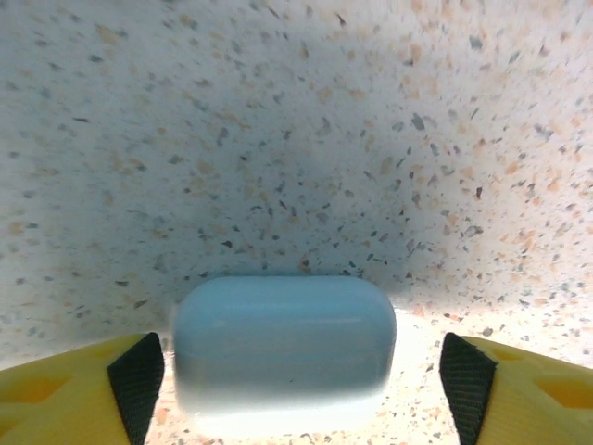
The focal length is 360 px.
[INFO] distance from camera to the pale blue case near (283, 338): 0.089 m
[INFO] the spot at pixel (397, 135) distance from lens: 0.101 m
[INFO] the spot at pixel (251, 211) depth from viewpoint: 0.100 m
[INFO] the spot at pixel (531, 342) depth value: 0.124 m
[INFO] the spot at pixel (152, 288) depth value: 0.101 m
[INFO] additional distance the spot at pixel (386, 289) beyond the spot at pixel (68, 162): 0.021 m
